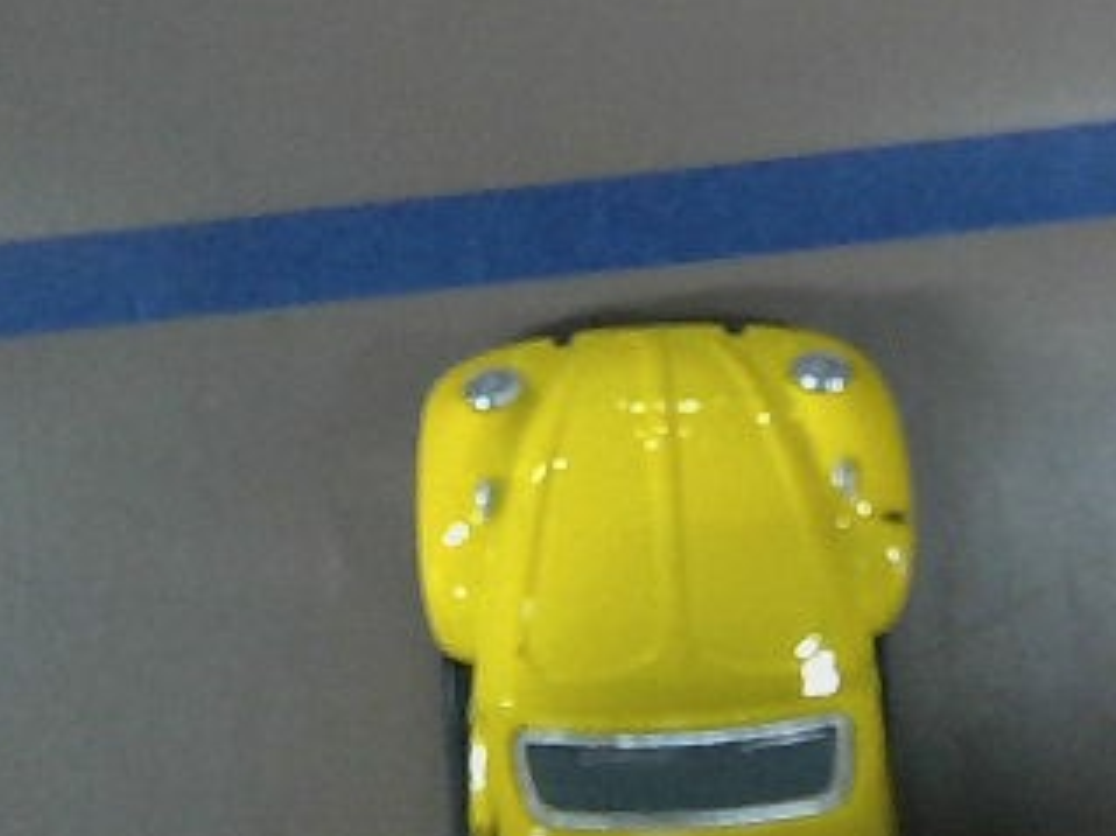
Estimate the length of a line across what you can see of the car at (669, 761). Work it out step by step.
Physical size ≈ 3.8 cm
Edges: (467, 766), (890, 756)
Size in pixels = sqrt((890 - 467)^2 + (766 - 756)^2) = 423 px
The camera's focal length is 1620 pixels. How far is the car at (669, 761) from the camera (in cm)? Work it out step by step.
Distance from the camera = focal length * physical size / size in pixels = 1620 * 3.8 / 423 = 14.6 cm
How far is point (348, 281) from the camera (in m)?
0.176
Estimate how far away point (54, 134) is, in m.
0.175
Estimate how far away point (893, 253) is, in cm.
17.6
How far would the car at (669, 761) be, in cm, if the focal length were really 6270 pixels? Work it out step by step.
Distance from the camera = focal length * physical size / size in pixels = 6270 * 3.8 / 423 = 56.3 cm
